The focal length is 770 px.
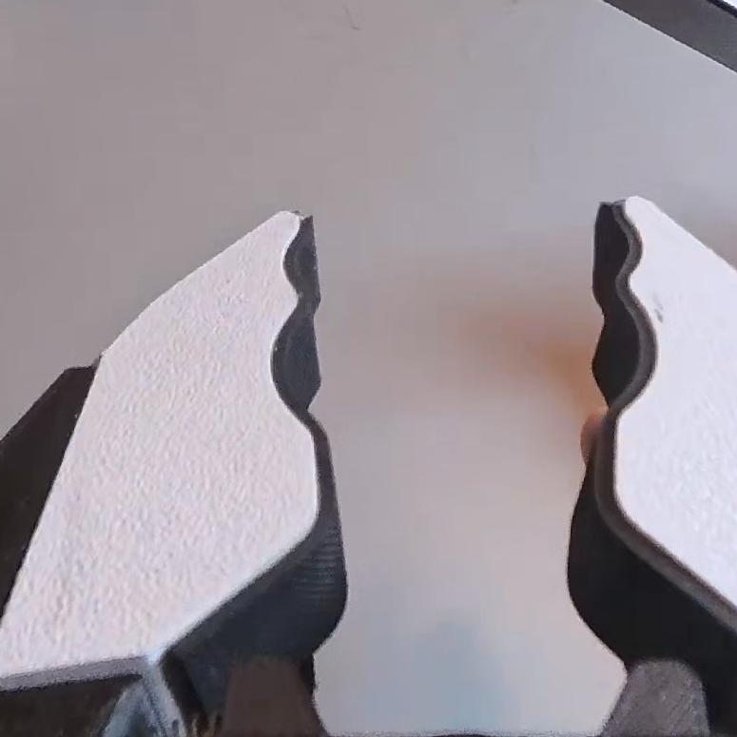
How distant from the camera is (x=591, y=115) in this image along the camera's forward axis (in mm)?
295

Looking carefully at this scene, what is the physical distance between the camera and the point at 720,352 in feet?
0.293

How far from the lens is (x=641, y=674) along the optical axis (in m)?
0.061

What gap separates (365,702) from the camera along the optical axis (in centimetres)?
18.3

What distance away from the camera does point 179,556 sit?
0.075m
